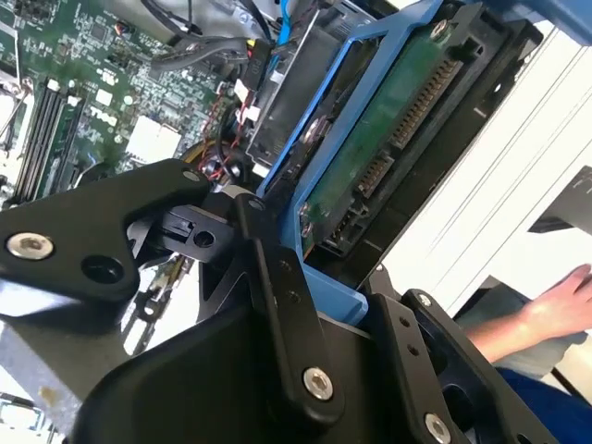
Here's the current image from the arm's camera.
<question>I need to know which is nearer the camera, the point at <439, 74> or the point at <568, 41>.</question>
<answer>the point at <439, 74></answer>
<question>Distance of the disk seen at <379, 157> from the lens?</question>
<answer>11 centimeters</answer>
<question>Find the depth of the point at <369, 185>.</question>
<answer>11 centimeters</answer>
<question>How far does the camera sit from the point at <481, 26>?</question>
<answer>9 centimeters</answer>
<question>the depth at the point at <556, 238>?</question>
<answer>58 centimeters</answer>
<question>Distance of the point at <261, 381> from the lens?</question>
<answer>7 centimeters</answer>
